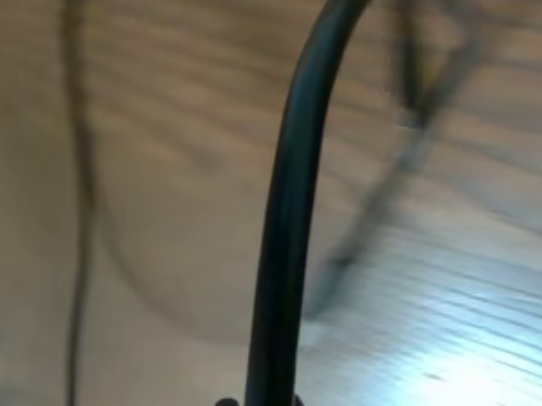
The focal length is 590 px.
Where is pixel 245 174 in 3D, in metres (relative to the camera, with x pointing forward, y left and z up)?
(0.259, 0.011, 0.012)

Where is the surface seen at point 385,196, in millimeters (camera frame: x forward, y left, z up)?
(223, -42, 2)

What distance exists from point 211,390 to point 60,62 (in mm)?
193

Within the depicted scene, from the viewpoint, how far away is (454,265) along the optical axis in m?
0.211

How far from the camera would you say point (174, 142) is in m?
0.280

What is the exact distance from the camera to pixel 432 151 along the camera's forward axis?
0.210 meters

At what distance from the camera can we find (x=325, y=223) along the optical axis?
0.783 ft

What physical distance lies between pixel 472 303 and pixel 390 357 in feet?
0.134

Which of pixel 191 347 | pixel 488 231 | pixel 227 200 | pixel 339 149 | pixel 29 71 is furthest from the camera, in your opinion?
pixel 29 71

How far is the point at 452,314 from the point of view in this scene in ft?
0.700

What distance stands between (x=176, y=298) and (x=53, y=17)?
16.6cm

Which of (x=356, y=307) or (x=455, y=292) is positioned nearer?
(x=455, y=292)

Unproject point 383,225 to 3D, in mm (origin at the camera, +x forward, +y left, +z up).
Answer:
(225, -42, -9)

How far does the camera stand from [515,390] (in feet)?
0.668

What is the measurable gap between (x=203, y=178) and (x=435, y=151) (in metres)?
0.109

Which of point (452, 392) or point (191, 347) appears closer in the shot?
point (452, 392)

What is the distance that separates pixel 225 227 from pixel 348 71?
0.090 meters

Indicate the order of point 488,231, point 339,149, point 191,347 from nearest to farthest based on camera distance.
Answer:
point 488,231, point 339,149, point 191,347

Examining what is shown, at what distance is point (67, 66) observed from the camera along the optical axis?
318 millimetres

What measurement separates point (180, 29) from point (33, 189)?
0.151m

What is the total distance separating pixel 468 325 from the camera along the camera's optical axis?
21.0 cm

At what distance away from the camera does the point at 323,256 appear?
0.241 metres

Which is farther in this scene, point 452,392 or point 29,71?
point 29,71
